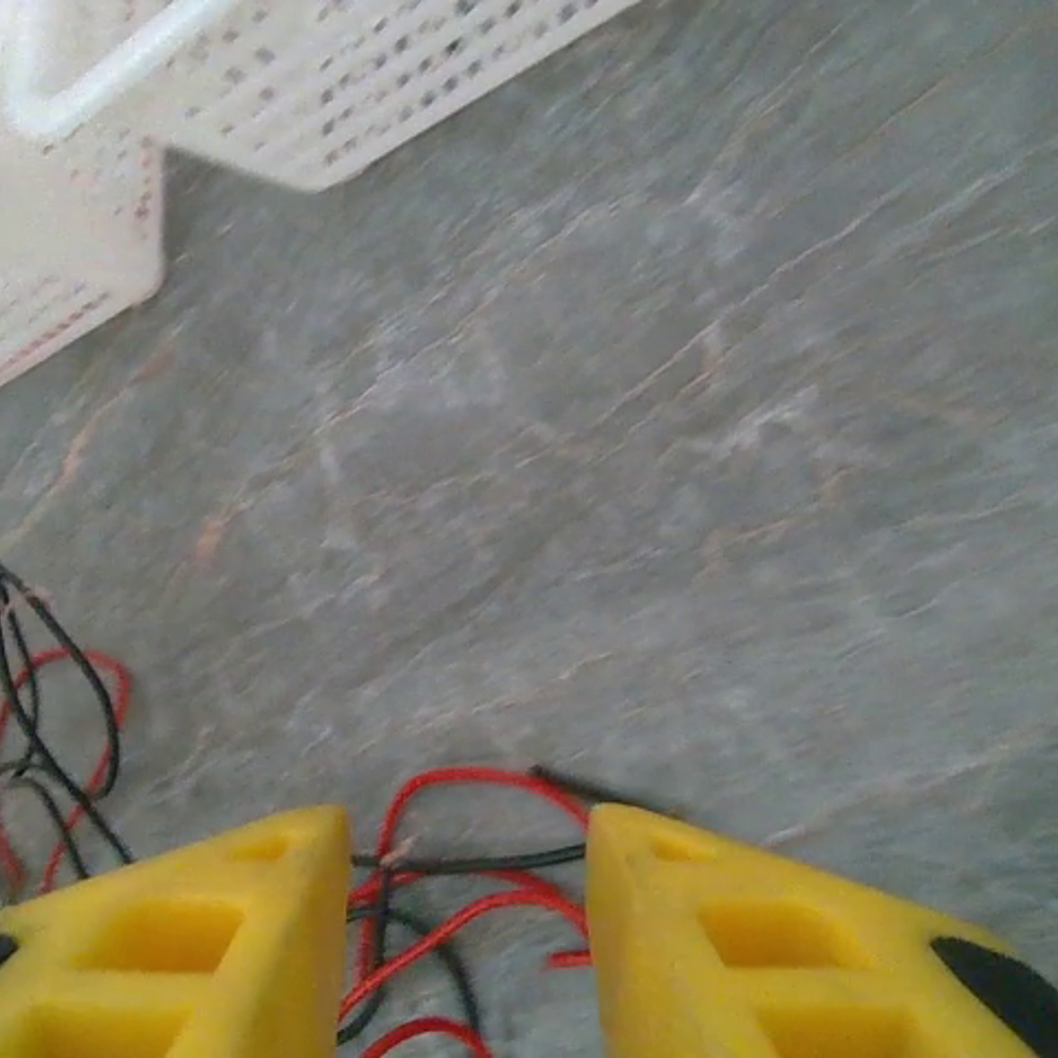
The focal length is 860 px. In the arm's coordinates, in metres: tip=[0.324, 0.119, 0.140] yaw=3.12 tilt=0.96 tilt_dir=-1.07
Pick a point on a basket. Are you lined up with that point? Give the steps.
Basket: pixel (294, 93)
Spot straight below the gripper: (791, 832)
Offset right in the image ≈ -0.106 m
Offset up in the image ≈ 0.216 m
Image right, in the arm's axes = (cos(yaw), sin(yaw)) = (cos(3.12), sin(3.12)) = (-1.000, 0.022)
Image up, in the arm's axes = (-sin(yaw), cos(yaw)) = (-0.022, -1.000)
Move = offset right * image right + offset up * image up = -0.106 * (-1.000, 0.022) + 0.216 * (-0.022, -1.000) = (0.101, -0.218) m
Target = tip + move = (0.324, 0.119) + (0.101, -0.218) = (0.425, -0.099) m
Distance to move = sqrt(0.101^2 + (-0.218)^2) = 0.240 m
Lined up (within 0.02 m)? 0.240 >= 0.02, so no
